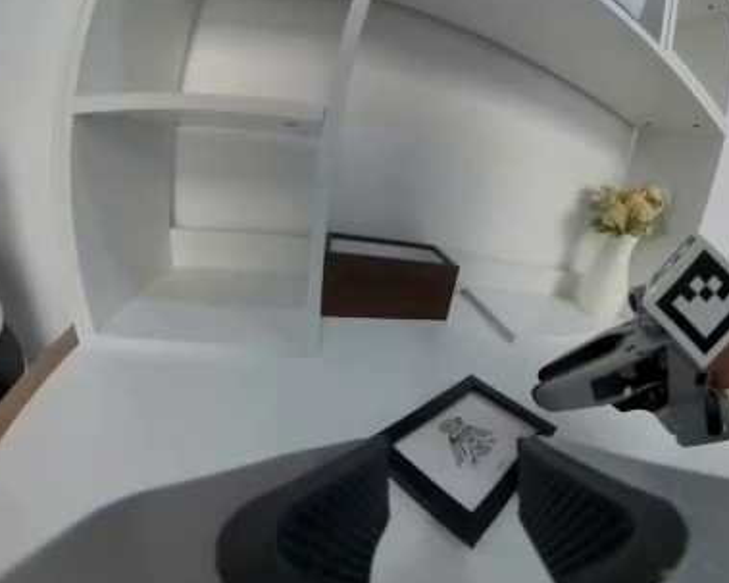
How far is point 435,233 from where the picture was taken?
0.552m

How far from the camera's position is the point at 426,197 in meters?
0.522

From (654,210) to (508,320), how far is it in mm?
402

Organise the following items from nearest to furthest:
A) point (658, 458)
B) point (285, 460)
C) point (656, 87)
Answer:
point (285, 460), point (658, 458), point (656, 87)

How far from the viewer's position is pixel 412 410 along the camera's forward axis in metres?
0.275

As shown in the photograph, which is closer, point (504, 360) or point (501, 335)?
point (504, 360)

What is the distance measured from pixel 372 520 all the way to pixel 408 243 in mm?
481

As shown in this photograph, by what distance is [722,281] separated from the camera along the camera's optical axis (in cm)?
8.9

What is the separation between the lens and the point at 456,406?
27.9 centimetres

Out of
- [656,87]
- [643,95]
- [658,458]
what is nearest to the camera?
[658,458]

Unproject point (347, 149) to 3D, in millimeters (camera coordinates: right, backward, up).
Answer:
(-38, -480, 239)

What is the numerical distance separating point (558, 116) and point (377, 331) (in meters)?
0.572

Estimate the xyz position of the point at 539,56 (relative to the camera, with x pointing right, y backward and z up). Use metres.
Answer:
(0.289, -0.387, 0.451)

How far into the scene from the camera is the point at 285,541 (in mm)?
48

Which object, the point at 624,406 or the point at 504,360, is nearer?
the point at 624,406

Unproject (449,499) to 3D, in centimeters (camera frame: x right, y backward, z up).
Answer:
(5.2, -17.8, -15.2)

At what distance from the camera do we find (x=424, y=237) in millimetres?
553

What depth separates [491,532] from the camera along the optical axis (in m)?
0.156

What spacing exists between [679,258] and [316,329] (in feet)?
1.113

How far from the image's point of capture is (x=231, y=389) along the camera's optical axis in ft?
0.930

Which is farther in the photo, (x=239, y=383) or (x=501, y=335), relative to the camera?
(x=501, y=335)

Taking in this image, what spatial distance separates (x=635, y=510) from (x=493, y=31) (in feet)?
2.025

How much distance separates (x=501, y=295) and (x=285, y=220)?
44.5 centimetres
